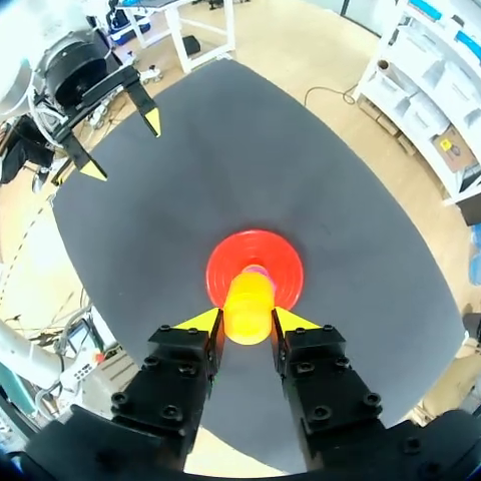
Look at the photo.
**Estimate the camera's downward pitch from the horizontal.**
approximately 82 deg

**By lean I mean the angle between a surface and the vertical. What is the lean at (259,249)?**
approximately 86 deg

